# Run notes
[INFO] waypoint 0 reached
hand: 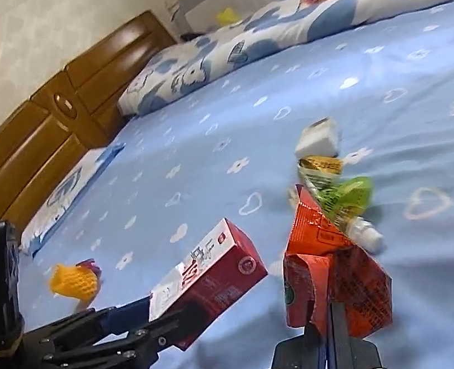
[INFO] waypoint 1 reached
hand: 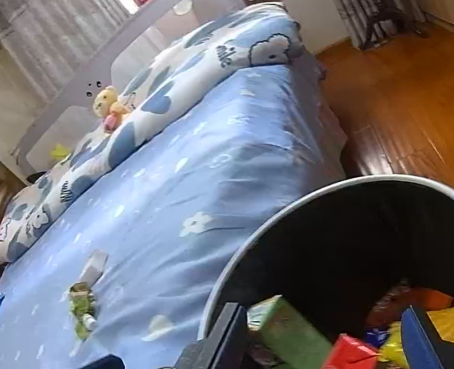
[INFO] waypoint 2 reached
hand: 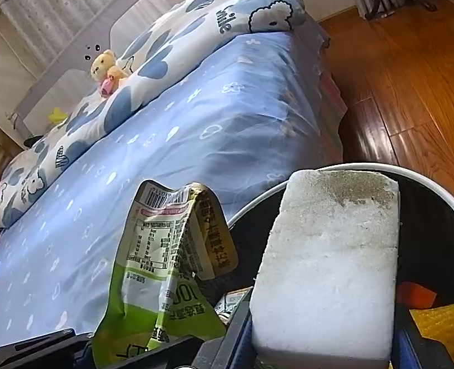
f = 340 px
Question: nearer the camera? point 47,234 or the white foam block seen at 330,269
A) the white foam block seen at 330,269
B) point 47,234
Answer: A

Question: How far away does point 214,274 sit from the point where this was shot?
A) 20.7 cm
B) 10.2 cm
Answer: A

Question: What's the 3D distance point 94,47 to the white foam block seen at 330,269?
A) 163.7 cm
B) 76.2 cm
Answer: A

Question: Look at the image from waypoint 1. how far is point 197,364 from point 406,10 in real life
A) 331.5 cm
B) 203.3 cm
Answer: B

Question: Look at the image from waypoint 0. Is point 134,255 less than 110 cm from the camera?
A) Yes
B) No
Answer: A

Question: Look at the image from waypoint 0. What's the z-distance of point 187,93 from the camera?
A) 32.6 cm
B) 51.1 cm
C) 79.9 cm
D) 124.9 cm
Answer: D

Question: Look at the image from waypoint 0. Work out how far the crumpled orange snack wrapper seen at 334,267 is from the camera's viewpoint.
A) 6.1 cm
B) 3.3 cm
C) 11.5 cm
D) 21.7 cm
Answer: C

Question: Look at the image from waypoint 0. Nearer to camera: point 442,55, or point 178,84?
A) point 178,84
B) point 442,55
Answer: B

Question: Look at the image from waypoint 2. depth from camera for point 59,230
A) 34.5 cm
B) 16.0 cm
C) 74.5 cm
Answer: C

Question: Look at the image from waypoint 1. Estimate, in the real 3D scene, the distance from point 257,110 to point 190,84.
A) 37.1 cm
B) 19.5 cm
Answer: A

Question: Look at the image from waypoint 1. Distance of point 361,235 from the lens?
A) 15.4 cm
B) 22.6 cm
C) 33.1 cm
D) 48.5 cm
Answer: B

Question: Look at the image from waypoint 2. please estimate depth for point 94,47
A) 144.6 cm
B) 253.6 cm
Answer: A

